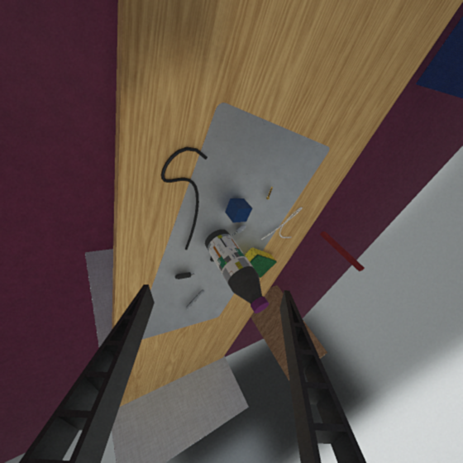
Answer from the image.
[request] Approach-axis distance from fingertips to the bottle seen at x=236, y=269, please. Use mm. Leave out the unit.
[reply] 206
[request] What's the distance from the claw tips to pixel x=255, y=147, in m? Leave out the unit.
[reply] 0.312
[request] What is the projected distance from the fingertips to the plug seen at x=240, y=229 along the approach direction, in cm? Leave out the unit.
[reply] 32.0
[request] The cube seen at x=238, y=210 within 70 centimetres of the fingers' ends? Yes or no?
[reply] Yes
